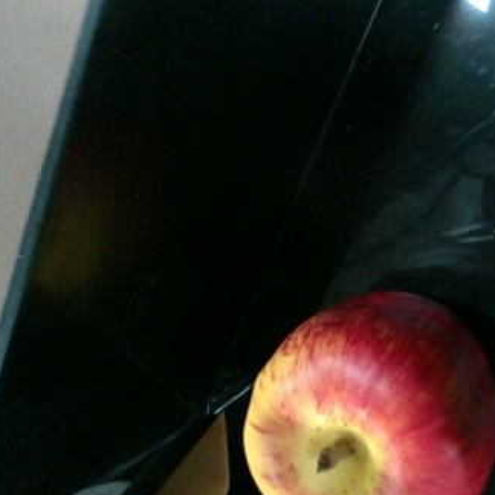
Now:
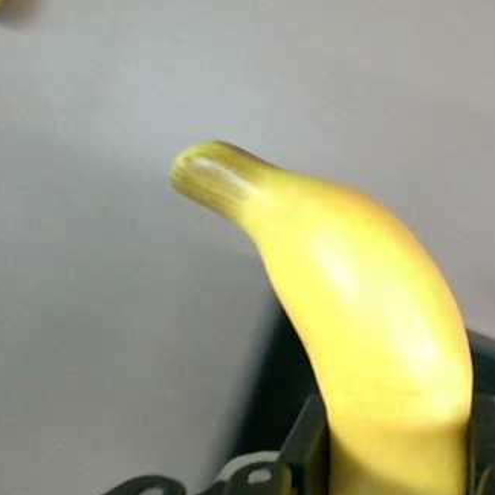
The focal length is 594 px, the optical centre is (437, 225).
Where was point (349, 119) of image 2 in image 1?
out of view
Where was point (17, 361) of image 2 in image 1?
out of view
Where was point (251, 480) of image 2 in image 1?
on the gripper
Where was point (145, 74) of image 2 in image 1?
out of view
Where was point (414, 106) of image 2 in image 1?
out of view
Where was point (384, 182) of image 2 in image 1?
out of view
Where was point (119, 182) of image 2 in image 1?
out of view
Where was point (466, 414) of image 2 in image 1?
moved
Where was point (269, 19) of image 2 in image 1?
out of view
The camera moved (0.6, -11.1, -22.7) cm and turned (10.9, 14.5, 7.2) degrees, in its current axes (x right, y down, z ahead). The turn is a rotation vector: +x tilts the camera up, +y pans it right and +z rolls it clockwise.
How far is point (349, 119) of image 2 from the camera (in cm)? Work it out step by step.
Same point in image 1: out of view, so can't triangulate
Depth ~ 42.3 cm
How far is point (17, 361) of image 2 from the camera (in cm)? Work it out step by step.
Same point in image 1: out of view, so can't triangulate
Depth ~ 43.2 cm
